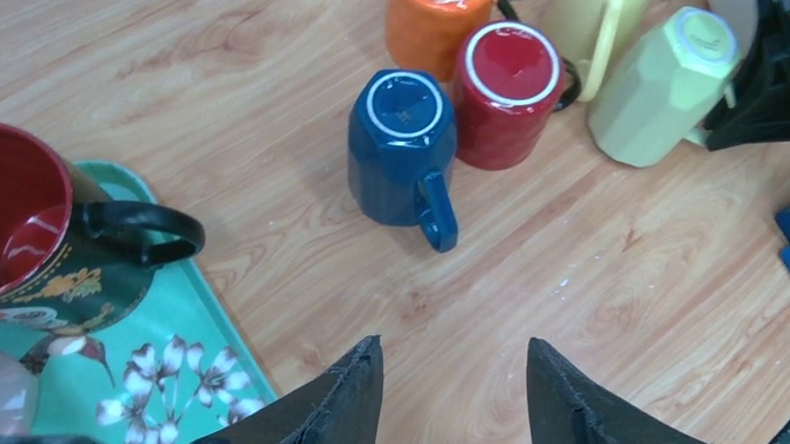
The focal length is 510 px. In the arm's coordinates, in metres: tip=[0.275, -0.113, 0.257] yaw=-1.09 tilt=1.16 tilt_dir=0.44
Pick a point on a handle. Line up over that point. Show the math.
Handle: pixel (433, 207)
Going straight down, the gripper lands at: (420, 396)
Offset right in the image ≈ 0.002 m
Offset up in the image ≈ 0.125 m
Image right, in the arm's axes = (cos(yaw), sin(yaw)) = (cos(-1.09), sin(-1.09)) = (0.462, -0.887)
Image up, in the arm's axes = (-sin(yaw), cos(yaw)) = (0.887, 0.462)
Move = offset right * image right + offset up * image up = 0.002 * (0.462, -0.887) + 0.125 * (0.887, 0.462) = (0.112, 0.056) m
Goal = tip + move = (0.275, -0.113) + (0.112, 0.056) = (0.387, -0.057) m
Distance to move = sqrt(0.112^2 + 0.056^2) = 0.125 m
Lined up to begin with (within 0.02 m)? 0.125 >= 0.02, so no
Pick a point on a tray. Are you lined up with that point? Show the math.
Tray: pixel (197, 369)
Going straight down, the gripper lands at: (420, 396)
Offset right in the image ≈ -0.162 m
Offset up in the image ≈ 0.016 m
Image right, in the arm's axes = (cos(yaw), sin(yaw)) = (cos(-1.09), sin(-1.09)) = (0.462, -0.887)
Image up, in the arm's axes = (-sin(yaw), cos(yaw)) = (0.887, 0.462)
Move = offset right * image right + offset up * image up = -0.162 * (0.462, -0.887) + 0.016 * (0.887, 0.462) = (-0.061, 0.151) m
Goal = tip + move = (0.275, -0.113) + (-0.061, 0.151) = (0.214, 0.038) m
Distance to move = sqrt((-0.061)^2 + 0.151^2) = 0.163 m
Lined up (within 0.02 m)? 0.163 >= 0.02, so no
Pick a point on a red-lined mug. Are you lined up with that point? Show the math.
Red-lined mug: pixel (509, 67)
Going straight down, the gripper lands at: (420, 396)
Offset right in the image ≈ 0.054 m
Offset up in the image ≈ 0.230 m
Image right, in the arm's axes = (cos(yaw), sin(yaw)) = (cos(-1.09), sin(-1.09)) = (0.462, -0.887)
Image up, in the arm's axes = (-sin(yaw), cos(yaw)) = (0.887, 0.462)
Move = offset right * image right + offset up * image up = 0.054 * (0.462, -0.887) + 0.230 * (0.887, 0.462) = (0.229, 0.058) m
Goal = tip + move = (0.275, -0.113) + (0.229, 0.058) = (0.504, -0.055) m
Distance to move = sqrt(0.229^2 + 0.058^2) = 0.236 m
Lined up (within 0.02 m)? 0.236 >= 0.02, so no
